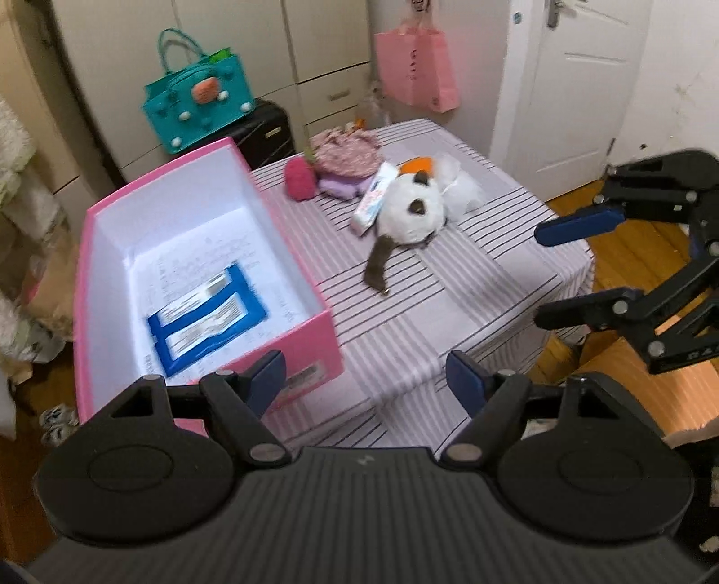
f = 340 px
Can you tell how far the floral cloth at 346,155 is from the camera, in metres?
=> ~0.391 m
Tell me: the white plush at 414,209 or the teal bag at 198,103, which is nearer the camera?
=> the white plush
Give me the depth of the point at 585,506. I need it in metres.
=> ~0.036 m
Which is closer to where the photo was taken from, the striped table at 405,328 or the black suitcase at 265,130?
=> the striped table
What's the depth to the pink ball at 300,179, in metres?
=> ~0.409 m
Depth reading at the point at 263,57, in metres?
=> ~0.924 m
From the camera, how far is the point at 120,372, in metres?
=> ~0.244 m
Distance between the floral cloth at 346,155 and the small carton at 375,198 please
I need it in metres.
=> ~0.077 m
